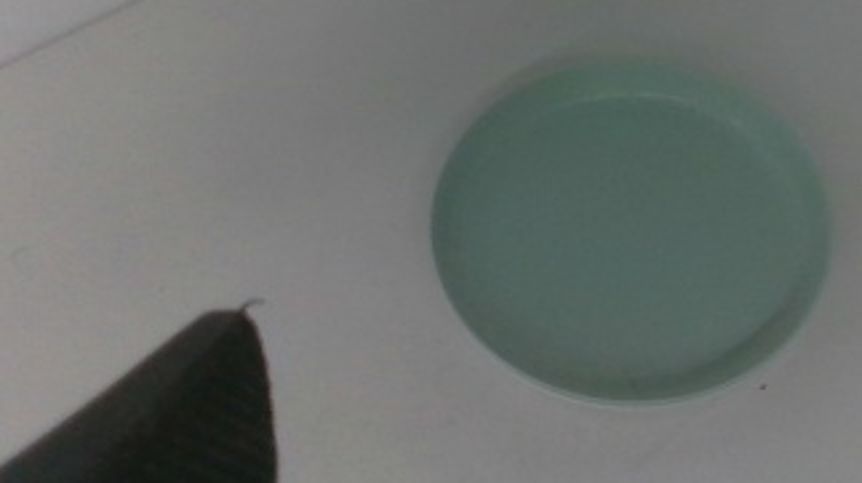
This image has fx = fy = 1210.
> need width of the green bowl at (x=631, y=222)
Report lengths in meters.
approx. 0.188 m
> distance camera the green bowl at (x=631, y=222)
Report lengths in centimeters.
approx. 59.2 cm
